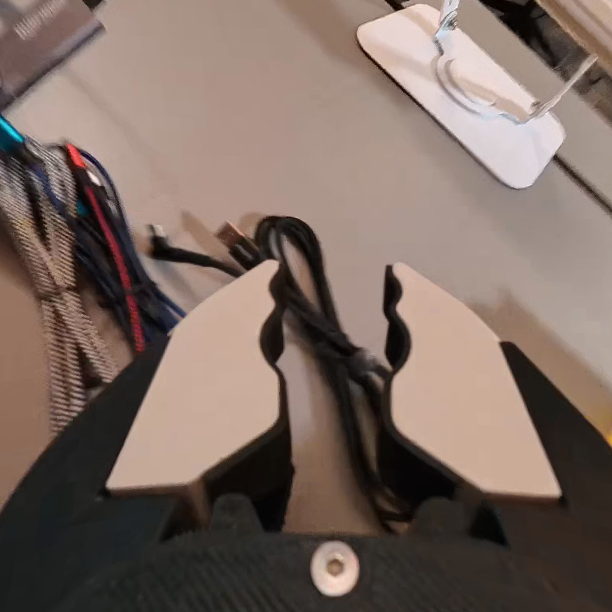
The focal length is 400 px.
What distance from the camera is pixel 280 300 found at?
127mm

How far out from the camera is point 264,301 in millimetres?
108

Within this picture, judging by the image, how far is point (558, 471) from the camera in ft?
0.213

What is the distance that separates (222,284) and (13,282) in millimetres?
97

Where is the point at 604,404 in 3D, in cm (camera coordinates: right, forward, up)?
(22.6, 29.1, -7.4)

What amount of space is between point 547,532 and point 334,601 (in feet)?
0.107

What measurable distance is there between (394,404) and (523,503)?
0.026 meters

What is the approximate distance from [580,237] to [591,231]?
0.077ft

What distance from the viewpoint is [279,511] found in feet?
0.647

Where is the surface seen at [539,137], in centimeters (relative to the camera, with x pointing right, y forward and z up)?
(25.3, 41.0, 18.3)

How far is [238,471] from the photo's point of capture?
2.73 inches

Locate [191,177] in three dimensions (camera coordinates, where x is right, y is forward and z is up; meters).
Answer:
(-0.072, 0.257, 0.082)

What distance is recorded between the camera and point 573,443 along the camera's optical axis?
6.9 centimetres

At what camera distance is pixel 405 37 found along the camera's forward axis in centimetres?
40.0

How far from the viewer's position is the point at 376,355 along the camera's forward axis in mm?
248

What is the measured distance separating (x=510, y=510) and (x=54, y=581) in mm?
64

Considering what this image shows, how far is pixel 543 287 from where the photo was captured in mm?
323
